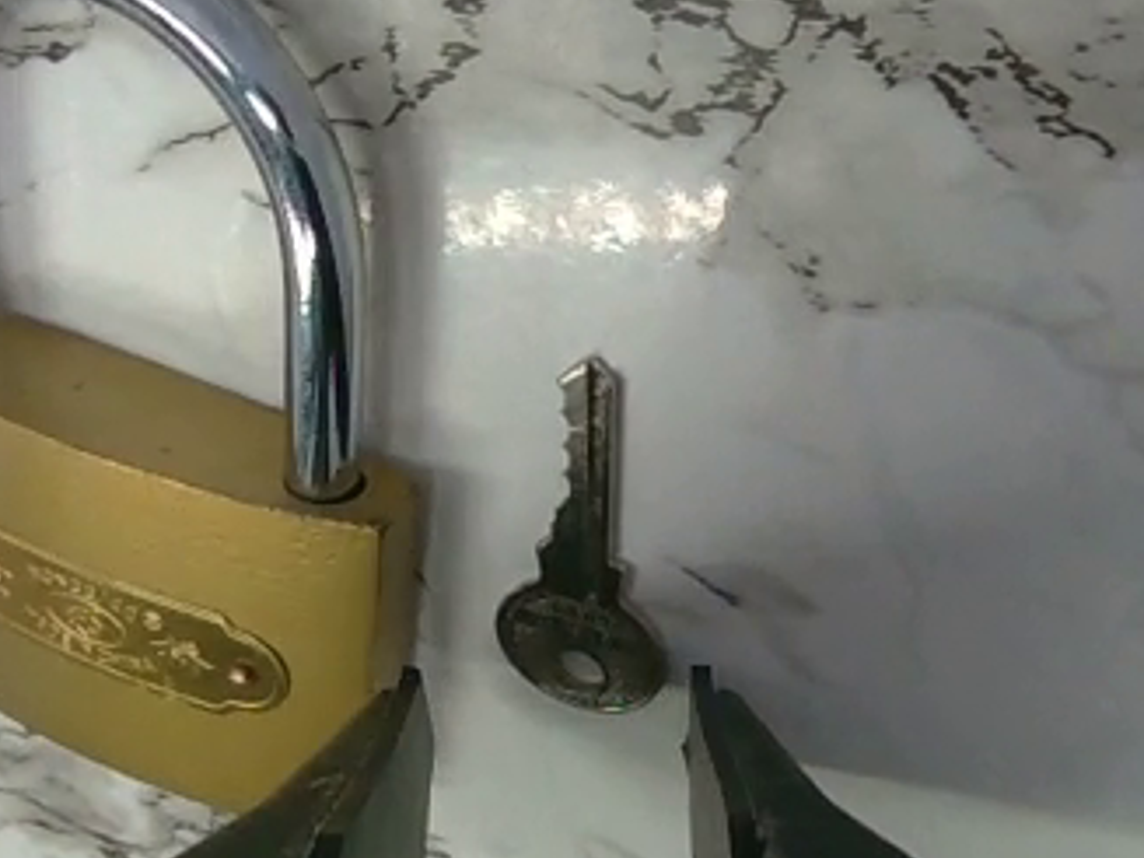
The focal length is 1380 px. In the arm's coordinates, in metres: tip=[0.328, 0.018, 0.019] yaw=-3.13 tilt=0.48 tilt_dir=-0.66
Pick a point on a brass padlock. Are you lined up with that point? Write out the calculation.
Brass padlock: pixel (166, 569)
Going straight down, the gripper lands at: (584, 675)
Error right in the image ≈ -0.042 m
Error up in the image ≈ 0.015 m
Image right, in the arm's axes = (cos(yaw), sin(yaw)) = (cos(-3.13), sin(-3.13)) = (-1.000, -0.012)
Image up, in the arm's axes = (-sin(yaw), cos(yaw)) = (0.012, -1.000)
Move = error right · image right + error up · image up = -0.042 · (-1.000, -0.012) + 0.015 · (0.012, -1.000) = (0.042, -0.014) m
Goal = tip + move = (0.328, 0.018) + (0.042, -0.014) = (0.370, 0.004) m
Distance to move = √(0.042² + (-0.014)²) = 0.044 m
Lined up (within 0.02 m)? 0.044 ≥ 0.02, so no
